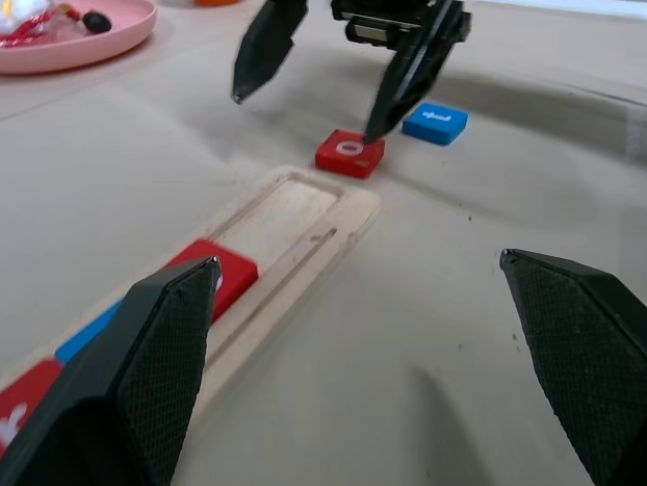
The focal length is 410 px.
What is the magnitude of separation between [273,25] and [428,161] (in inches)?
4.35

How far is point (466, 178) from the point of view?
0.718ft

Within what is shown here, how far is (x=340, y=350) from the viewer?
140mm

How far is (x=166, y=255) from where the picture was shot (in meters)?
0.17

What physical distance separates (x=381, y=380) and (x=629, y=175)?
192mm

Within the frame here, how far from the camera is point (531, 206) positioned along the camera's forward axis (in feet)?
0.65

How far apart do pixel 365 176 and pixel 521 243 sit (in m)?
0.08

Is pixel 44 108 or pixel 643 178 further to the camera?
pixel 44 108

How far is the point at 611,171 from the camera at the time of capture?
8.83 inches

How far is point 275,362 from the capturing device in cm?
13.7

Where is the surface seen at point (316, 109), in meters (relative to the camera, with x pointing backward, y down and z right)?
(-0.280, -0.091, -0.005)

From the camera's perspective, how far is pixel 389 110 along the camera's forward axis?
18.2cm

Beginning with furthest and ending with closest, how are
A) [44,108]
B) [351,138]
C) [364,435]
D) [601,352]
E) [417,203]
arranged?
[44,108]
[351,138]
[417,203]
[364,435]
[601,352]

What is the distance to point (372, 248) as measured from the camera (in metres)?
0.18

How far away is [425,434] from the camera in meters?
0.12

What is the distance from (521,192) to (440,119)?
71 millimetres

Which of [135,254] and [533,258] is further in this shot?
[135,254]

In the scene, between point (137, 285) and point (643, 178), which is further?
point (643, 178)

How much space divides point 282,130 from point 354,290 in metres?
0.14

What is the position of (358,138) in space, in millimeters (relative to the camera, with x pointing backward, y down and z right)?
(-232, -59, 20)

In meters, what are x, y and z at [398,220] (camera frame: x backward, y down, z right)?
(-0.193, -0.011, 0.035)

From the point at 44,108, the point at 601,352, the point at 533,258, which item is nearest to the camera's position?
the point at 601,352

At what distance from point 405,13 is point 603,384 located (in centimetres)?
19.7
